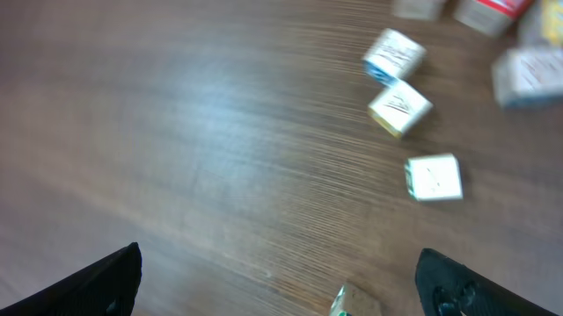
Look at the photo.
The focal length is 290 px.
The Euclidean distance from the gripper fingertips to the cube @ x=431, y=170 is 15.9cm.
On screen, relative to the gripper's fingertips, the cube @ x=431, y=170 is higher.
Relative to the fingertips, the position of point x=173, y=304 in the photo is lower.
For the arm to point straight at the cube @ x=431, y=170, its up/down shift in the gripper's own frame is 2.3cm down.
